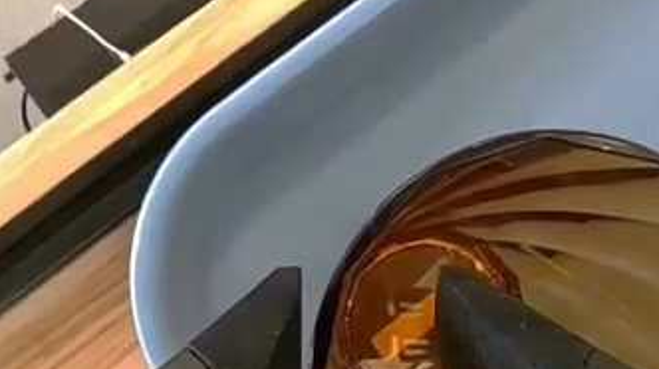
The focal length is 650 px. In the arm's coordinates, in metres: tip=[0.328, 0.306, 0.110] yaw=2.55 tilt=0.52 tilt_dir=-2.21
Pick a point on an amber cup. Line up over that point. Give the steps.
Amber cup: at (562, 211)
Spot straight below the gripper: (340, 296)
Error right in the image: about 0.037 m
Error up in the image: about 0.016 m
Image right, in the arm's axes = (cos(yaw), sin(yaw)) = (cos(2.55), sin(2.55)) = (-0.830, 0.558)
Image up, in the arm's axes = (-sin(yaw), cos(yaw)) = (-0.558, -0.830)
Move = error right * image right + error up * image up = 0.037 * (-0.830, 0.558) + 0.016 * (-0.558, -0.830) = (-0.040, 0.007) m
Goal = tip + move = (0.328, 0.306) + (-0.040, 0.007) = (0.288, 0.313) m
Distance to move = sqrt((-0.040)^2 + 0.007^2) = 0.041 m
Already lined up (within 0.02 m)? 0.041 >= 0.02, so no
